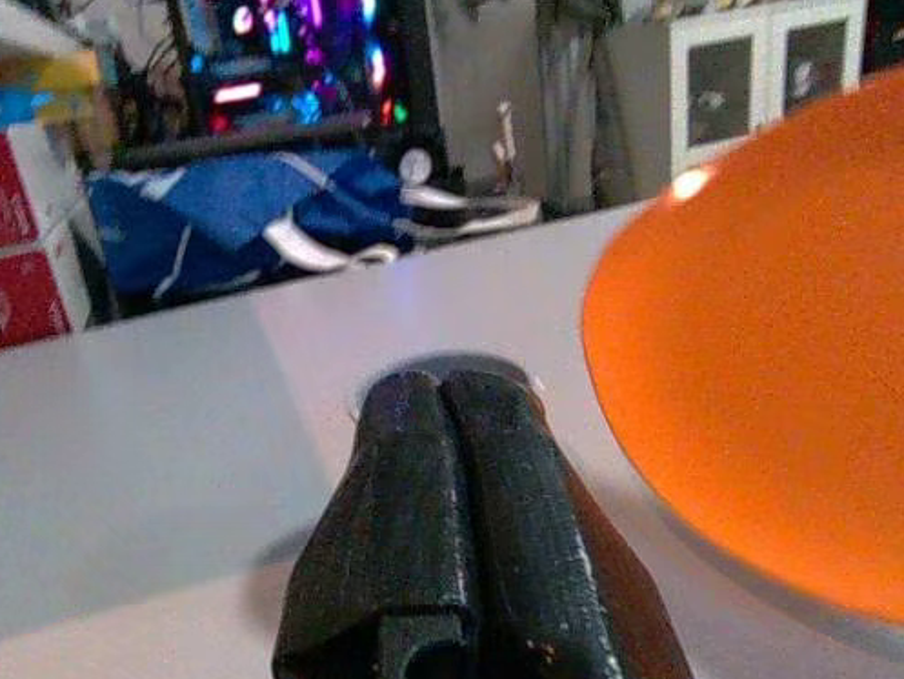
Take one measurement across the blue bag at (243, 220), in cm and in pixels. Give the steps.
Physical size ≈ 34.7 cm
Opposite edges: (103, 240), (398, 200)
Apparent size = √((398 - 103)² + (240 - 200)²) = 298 px
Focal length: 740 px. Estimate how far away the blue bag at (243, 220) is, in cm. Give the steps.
Distance from the camera = focal length × physical size / apparent size = 740 × 34.7 / 298 = 86.2 cm
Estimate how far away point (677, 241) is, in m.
0.33
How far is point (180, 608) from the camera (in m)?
0.32
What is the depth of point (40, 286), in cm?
69.3
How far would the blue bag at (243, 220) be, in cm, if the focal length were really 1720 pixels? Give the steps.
Distance from the camera = focal length × physical size / apparent size = 1720 × 34.7 / 298 = 200.3 cm
